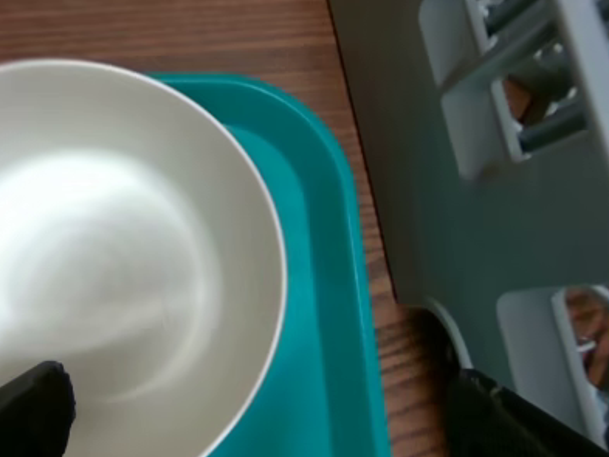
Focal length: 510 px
Can you confirm the jaws are lined up with the white bowl seen at (44, 257) to within 2 in? Answer yes or no.
No
tcp to the white bowl seen at (44, 257) along the approach axis, how far
Give it in inches. Number only.
2.5
